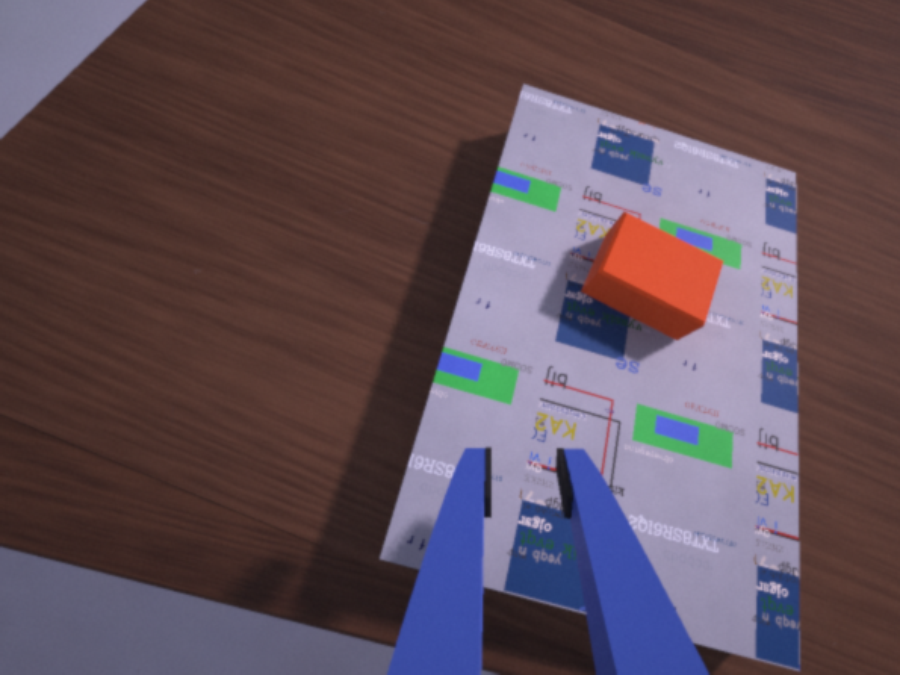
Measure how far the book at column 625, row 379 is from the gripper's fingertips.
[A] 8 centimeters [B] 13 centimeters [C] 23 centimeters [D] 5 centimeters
[A]
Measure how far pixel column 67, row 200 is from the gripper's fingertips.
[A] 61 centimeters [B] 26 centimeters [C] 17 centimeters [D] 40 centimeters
[B]
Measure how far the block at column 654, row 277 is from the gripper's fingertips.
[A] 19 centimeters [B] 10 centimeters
[B]
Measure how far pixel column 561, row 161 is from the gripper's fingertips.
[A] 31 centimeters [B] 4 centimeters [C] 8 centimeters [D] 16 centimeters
[D]
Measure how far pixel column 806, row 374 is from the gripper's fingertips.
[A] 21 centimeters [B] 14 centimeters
[A]
